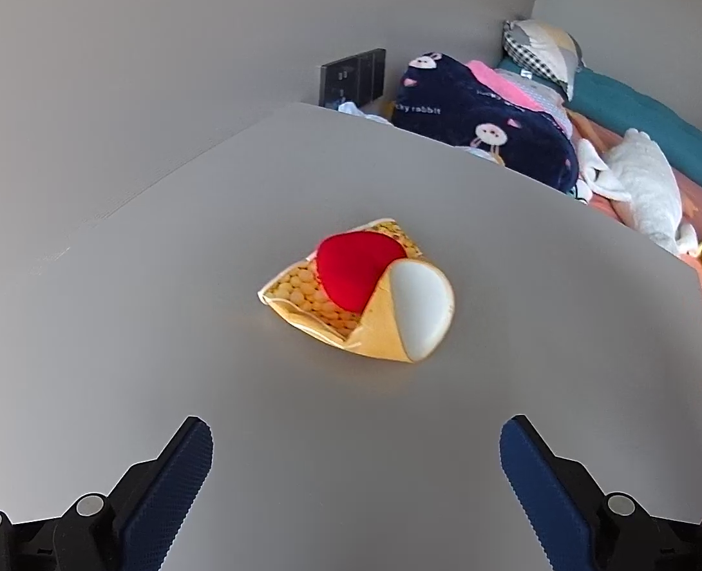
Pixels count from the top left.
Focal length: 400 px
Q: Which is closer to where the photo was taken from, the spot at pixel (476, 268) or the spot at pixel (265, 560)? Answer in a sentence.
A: Pretty sure it's the spot at pixel (265, 560).
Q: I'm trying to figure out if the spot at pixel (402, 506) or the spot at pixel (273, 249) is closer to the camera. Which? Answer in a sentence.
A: The spot at pixel (402, 506) is nearer the lens.
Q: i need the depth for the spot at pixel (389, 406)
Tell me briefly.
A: About 18.6 centimeters from the camera.
